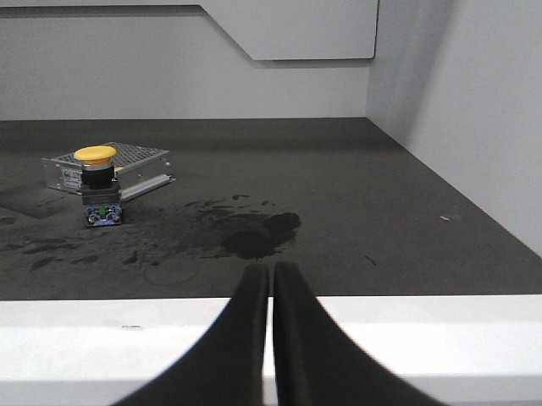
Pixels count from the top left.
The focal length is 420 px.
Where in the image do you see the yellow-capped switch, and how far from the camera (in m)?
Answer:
97,182, 0.41 m
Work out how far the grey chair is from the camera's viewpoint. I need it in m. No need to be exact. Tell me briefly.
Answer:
I can't answer that: there isn't a grey chair in the photo.
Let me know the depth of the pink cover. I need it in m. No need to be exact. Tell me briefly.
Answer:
The camera can't see the pink cover from here.
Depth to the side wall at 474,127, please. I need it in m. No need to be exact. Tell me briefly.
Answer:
That's 0.48 m.
